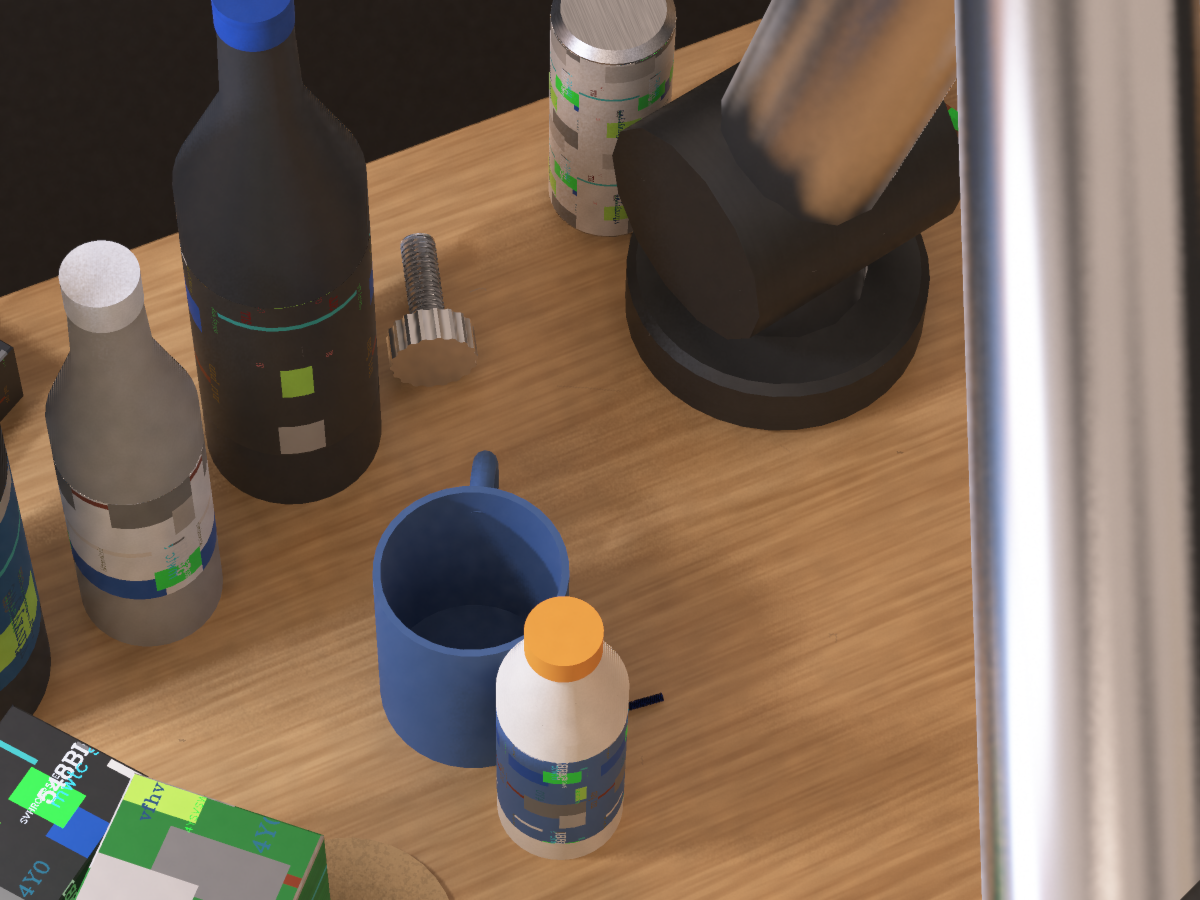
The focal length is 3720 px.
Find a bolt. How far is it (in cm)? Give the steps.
Pixel: (428, 326)
Edge pixels: (415, 233), (437, 384)
Size in pixels = √((437 - 415)² + (384 - 233)²) = 153 px
Real size ≈ 6.9 cm
Distance from the camera = focal length × real size / size in pixels = 3720 × 6.9 / 153 = 167.8 cm
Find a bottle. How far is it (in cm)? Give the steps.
Pixel: (561, 733)
Edge pixels: (496, 727), (627, 727)
Size in pixels = 627 - 496 = 131 px
Real size ≈ 5.1 cm
Distance from the camera = focal length × real size / size in pixels = 3720 × 5.1 / 131 = 144.8 cm
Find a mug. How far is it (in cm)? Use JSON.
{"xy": [458, 599], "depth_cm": 155.7}
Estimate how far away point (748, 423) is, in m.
1.61
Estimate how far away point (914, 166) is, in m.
1.53
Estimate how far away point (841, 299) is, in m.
1.59
